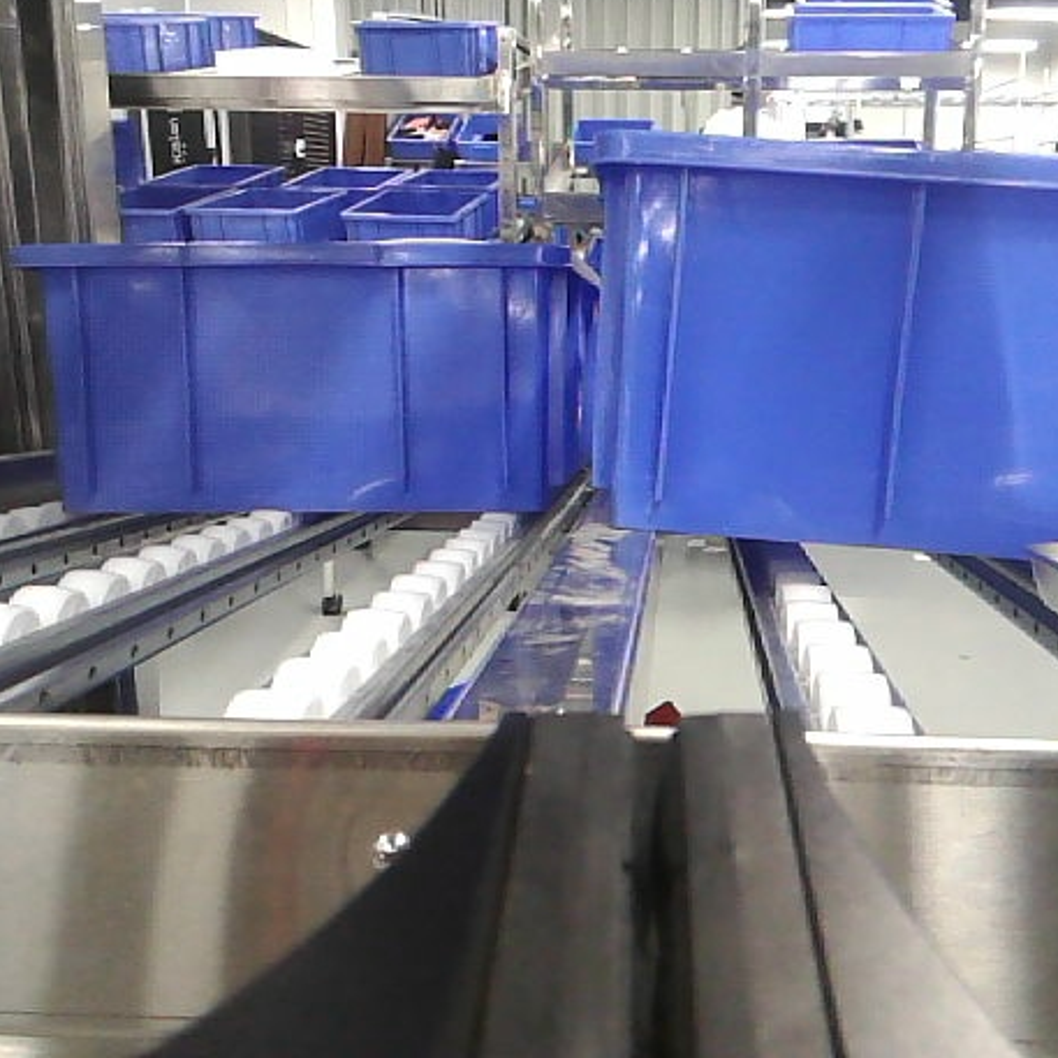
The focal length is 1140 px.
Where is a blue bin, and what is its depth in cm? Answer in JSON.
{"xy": [931, 350], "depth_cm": 50.3}
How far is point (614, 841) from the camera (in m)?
0.084
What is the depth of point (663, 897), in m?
0.083
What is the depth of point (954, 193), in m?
0.484
